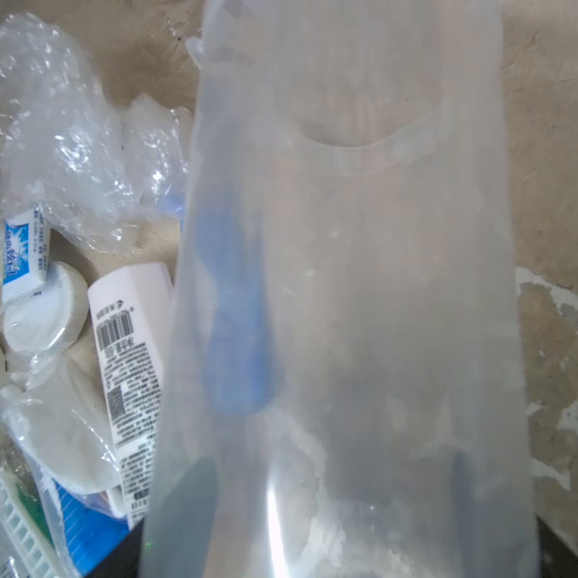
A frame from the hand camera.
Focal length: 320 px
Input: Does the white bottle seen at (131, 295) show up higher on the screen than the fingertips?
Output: Yes.
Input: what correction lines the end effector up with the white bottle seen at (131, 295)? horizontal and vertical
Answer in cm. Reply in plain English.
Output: Correction is 8.7 centimetres to the left and 2.4 centimetres up.
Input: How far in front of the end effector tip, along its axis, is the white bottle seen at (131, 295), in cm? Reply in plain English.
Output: Estimated 5.7 centimetres.
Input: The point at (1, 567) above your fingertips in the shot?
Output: No.
